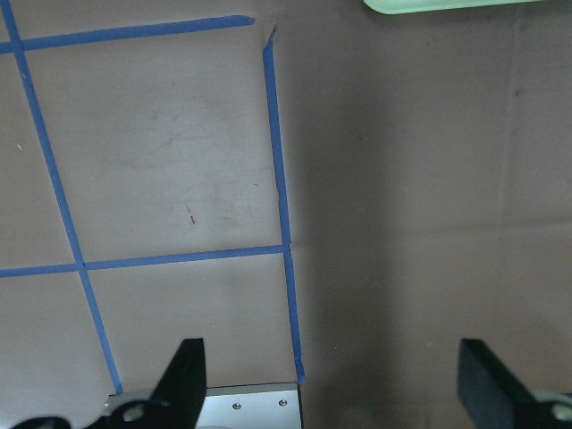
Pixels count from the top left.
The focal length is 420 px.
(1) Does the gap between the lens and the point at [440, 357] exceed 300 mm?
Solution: yep
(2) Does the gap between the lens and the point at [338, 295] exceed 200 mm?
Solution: yep
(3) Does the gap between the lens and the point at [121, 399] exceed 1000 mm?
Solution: nope
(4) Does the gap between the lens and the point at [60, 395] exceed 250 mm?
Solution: yep
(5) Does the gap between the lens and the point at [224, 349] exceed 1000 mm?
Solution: nope
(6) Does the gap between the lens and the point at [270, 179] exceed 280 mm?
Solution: yep
